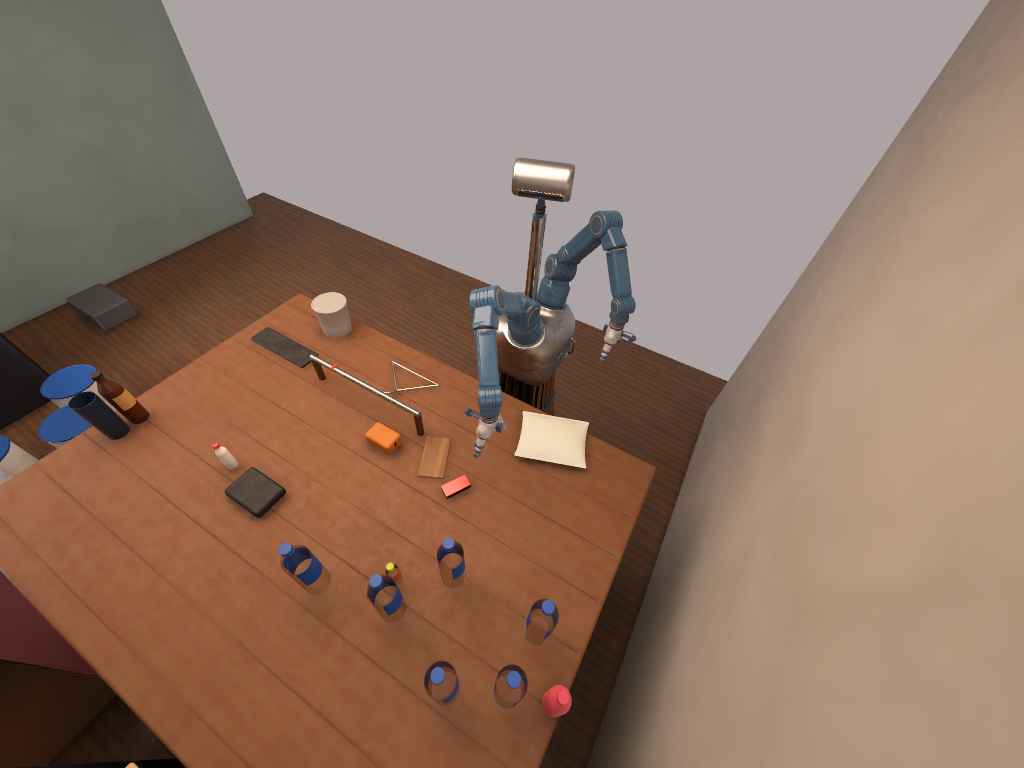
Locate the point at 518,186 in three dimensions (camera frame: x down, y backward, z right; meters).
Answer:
(-0.651, -1.381, 0.021)

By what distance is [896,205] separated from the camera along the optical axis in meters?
1.301

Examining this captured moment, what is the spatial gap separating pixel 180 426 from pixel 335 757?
1297mm

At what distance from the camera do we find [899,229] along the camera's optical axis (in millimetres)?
1193

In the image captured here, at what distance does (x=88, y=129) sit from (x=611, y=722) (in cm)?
497.3

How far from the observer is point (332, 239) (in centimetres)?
420.2

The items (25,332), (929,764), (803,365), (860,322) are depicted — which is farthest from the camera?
(25,332)

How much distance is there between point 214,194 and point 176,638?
421.3cm

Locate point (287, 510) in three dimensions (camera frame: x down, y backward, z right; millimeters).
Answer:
(439, -1452, -778)

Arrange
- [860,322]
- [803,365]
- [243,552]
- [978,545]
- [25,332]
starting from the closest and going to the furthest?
[978,545] < [860,322] < [243,552] < [803,365] < [25,332]

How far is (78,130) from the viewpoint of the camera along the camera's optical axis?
303.3 centimetres

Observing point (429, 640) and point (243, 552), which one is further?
point (243, 552)

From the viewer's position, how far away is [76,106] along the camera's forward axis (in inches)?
117.12

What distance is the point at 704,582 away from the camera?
1402 mm

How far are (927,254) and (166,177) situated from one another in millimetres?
4963

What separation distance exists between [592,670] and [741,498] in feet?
3.849

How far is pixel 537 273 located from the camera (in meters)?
1.708

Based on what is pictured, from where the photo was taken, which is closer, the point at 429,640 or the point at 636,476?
the point at 429,640

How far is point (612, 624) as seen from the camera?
2105 millimetres

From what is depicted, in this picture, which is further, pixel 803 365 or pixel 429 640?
pixel 803 365

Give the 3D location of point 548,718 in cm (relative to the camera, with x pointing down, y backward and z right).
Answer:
(89.9, -112.6, 9.8)

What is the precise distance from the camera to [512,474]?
5.227 ft

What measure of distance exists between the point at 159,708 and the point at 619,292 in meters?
1.821
